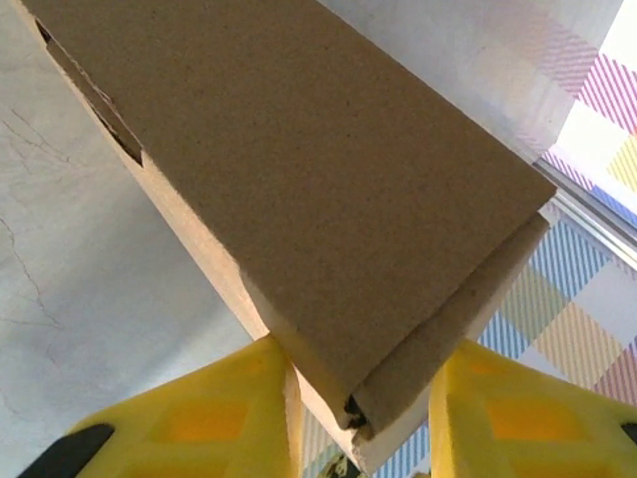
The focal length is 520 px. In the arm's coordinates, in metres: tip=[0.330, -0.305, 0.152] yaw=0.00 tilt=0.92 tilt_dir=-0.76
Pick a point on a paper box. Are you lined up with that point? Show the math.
Paper box: at (276, 132)
Spot straight below the gripper: (30, 5)
Error right in the picture ≈ 0.012 m
Error up in the picture ≈ 0.027 m (measured in the arm's xy plane; from this camera angle, the point appears below the landing spot)
Picture right, in the arm's axes = (cos(yaw), sin(yaw)) = (cos(0.00), sin(0.00)) = (1.000, 0.000)
Picture up, in the arm's axes = (-sin(yaw), cos(yaw)) = (0.000, 1.000)
Move = error right × picture right + error up × picture up = 0.012 × (1.000, 0.000) + 0.027 × (0.000, 1.000) = (0.012, 0.027) m
Target = tip + move = (0.330, -0.305) + (0.012, 0.027) = (0.342, -0.278) m
Distance to move = √(0.012² + 0.027²) = 0.030 m
Lined up (within 0.02 m)? 0.030 ≥ 0.02, so no
